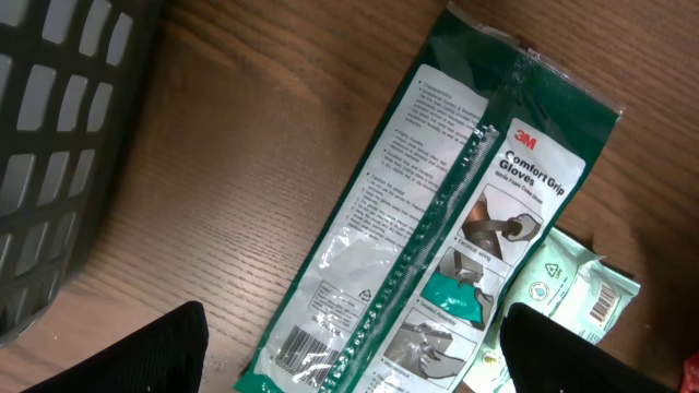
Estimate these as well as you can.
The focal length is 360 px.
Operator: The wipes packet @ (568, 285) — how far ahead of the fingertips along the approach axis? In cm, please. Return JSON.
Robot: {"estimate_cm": 11.4}
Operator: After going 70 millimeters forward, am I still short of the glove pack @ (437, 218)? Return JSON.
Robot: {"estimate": true}
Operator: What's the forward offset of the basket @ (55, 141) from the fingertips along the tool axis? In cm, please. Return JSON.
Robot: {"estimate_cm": 8.9}
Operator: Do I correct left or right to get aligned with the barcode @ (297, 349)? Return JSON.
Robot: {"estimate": "left"}
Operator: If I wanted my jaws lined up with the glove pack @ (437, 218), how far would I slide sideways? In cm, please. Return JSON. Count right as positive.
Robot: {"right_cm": 5.6}
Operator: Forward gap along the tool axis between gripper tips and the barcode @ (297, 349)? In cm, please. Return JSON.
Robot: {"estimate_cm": 10.0}
